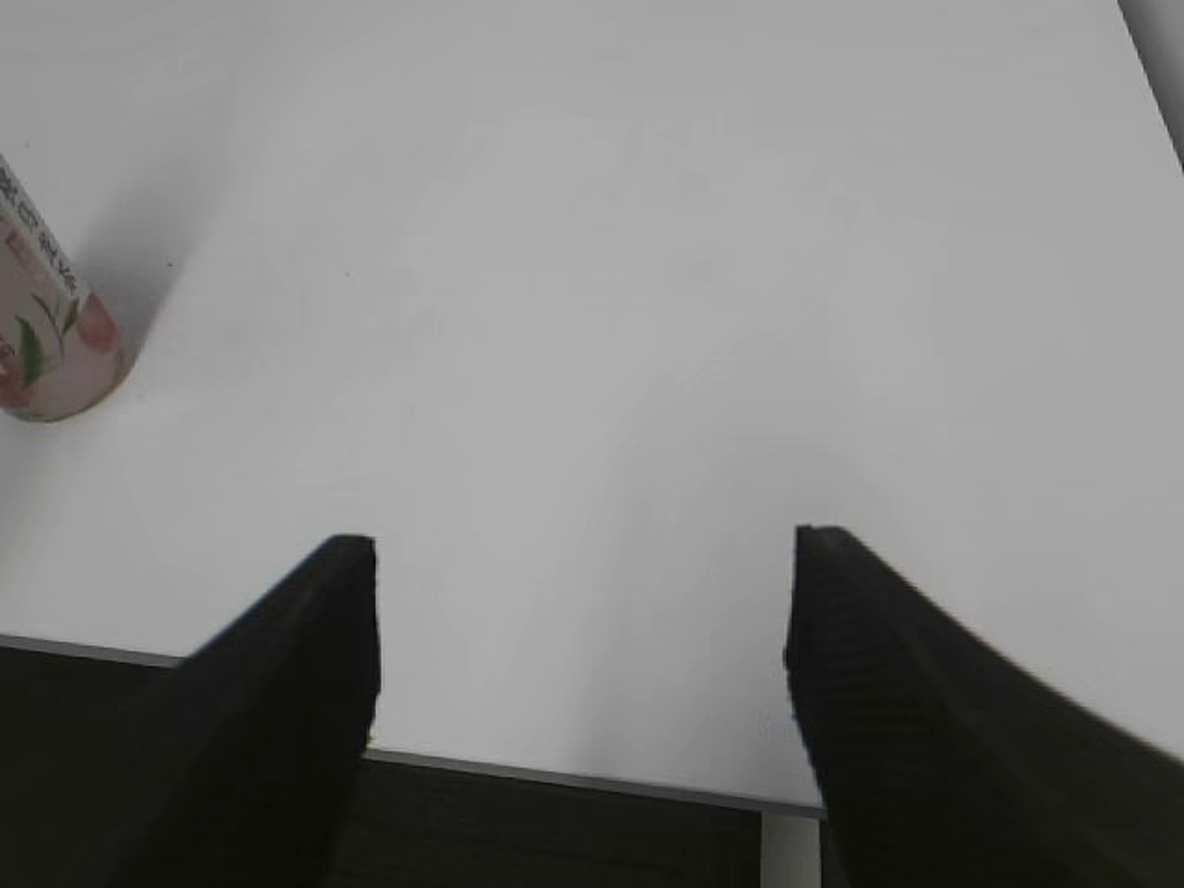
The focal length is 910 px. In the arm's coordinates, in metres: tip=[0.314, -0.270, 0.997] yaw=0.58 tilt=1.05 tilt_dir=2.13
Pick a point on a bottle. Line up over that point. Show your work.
Bottle: at (63, 359)
Where the gripper would land: (556, 883)
Offset right in the picture: about -0.216 m
Offset up in the picture: about 0.206 m
Picture right, in the arm's axes = (cos(yaw), sin(yaw)) = (cos(0.58), sin(0.58)) = (0.836, 0.548)
Picture up, in the arm's axes = (-sin(yaw), cos(yaw)) = (-0.548, 0.836)
Move = offset right * picture right + offset up * picture up = -0.216 * (0.836, 0.548) + 0.206 * (-0.548, 0.836) = (-0.293, 0.054) m
New position = tip + move = (0.314, -0.270) + (-0.293, 0.054) = (0.021, -0.216) m
Distance to move = sqrt((-0.293)^2 + 0.054^2) = 0.298 m
Lined up already (within 0.02 m)? 0.298 >= 0.02, so no
